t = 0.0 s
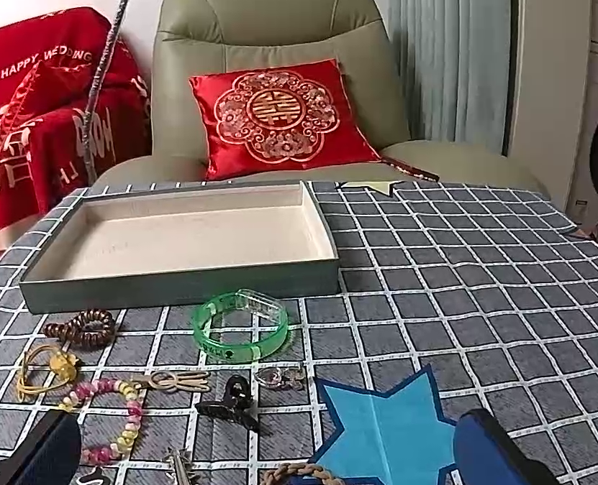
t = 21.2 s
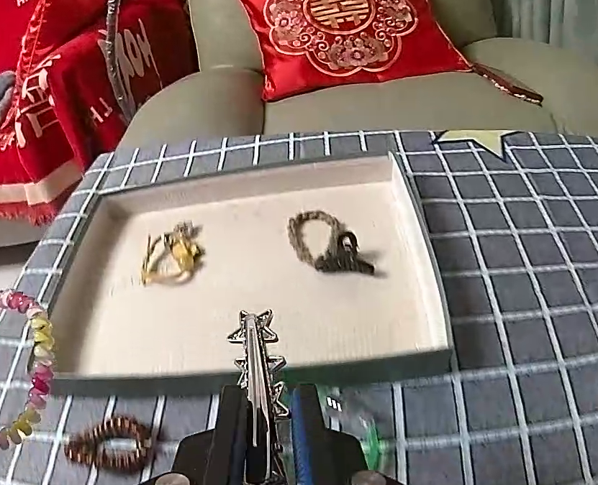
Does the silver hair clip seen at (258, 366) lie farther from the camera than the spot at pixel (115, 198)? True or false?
false
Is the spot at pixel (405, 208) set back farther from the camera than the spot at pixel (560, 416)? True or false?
true
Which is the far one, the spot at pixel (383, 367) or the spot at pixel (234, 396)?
the spot at pixel (383, 367)
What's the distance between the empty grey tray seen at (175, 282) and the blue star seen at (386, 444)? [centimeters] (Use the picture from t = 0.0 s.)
21.5 cm
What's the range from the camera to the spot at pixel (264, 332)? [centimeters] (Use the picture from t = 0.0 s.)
34.2 cm
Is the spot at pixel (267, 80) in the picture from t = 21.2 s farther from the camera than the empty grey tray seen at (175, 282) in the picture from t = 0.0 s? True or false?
true
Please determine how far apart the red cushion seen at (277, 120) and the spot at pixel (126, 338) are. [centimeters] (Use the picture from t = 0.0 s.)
82.1 cm
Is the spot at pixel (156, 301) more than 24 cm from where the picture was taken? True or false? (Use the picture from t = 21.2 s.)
true
